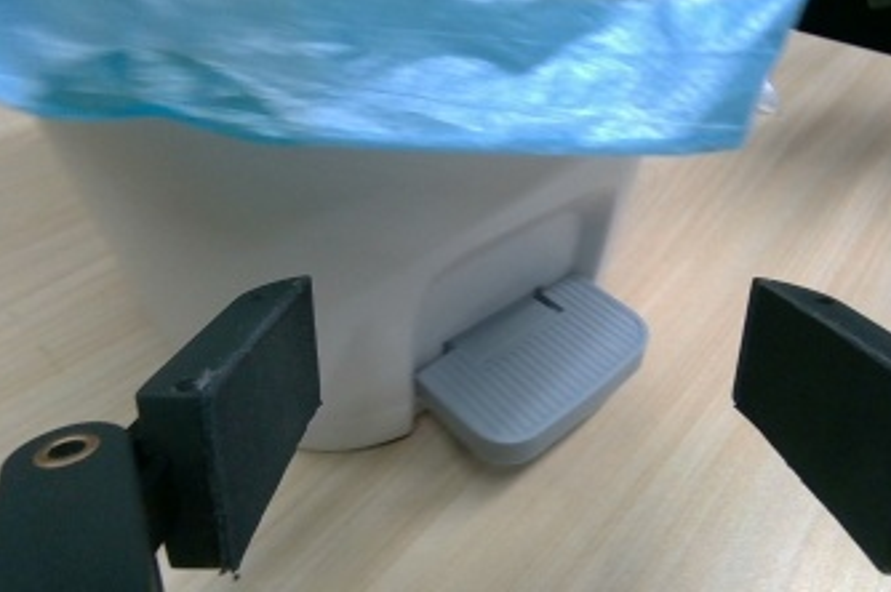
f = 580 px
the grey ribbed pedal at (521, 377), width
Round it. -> 0.04 m.
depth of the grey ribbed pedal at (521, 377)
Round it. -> 0.17 m.
